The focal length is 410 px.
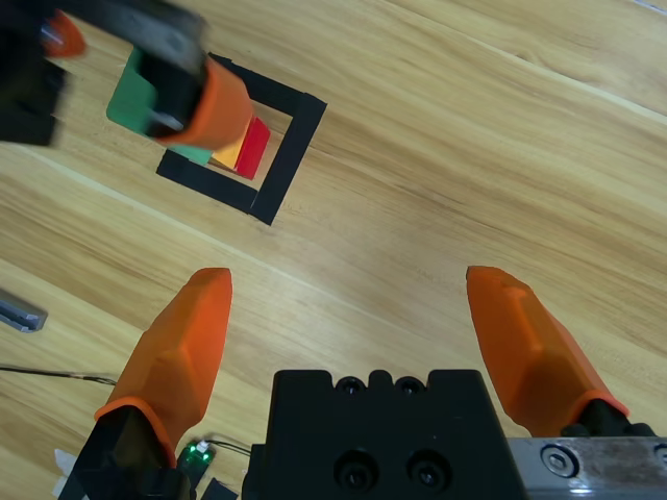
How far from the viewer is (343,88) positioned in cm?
30.8

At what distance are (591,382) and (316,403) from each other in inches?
2.43

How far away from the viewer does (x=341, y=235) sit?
0.311 metres

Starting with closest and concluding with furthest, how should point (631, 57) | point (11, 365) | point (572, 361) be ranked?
point (572, 361) → point (631, 57) → point (11, 365)

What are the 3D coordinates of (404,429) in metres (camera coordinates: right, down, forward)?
(0.013, 0.030, 0.072)

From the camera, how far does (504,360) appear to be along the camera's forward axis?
0.115 m

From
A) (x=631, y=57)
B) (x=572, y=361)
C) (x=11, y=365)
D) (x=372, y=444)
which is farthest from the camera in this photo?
(x=11, y=365)

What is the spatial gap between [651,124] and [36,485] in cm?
55.6

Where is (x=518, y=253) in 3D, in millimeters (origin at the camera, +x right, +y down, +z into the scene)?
(137, -4, 301)

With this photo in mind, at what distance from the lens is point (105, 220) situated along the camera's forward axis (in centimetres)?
32.6

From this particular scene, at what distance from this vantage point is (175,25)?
11.3 cm

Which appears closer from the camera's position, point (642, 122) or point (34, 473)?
point (642, 122)

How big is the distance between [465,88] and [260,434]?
307 mm

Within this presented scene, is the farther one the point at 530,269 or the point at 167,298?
the point at 167,298

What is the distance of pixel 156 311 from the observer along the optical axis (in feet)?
1.062

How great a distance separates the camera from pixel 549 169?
297 mm

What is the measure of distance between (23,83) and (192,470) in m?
0.296

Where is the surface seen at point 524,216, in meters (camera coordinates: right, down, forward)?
(0.141, -0.031, 0.300)

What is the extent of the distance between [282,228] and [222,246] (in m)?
0.050

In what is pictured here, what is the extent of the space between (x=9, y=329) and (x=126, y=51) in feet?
0.809

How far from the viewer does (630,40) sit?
11.42 inches

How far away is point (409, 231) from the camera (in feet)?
1.006

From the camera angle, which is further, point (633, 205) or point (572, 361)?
point (633, 205)
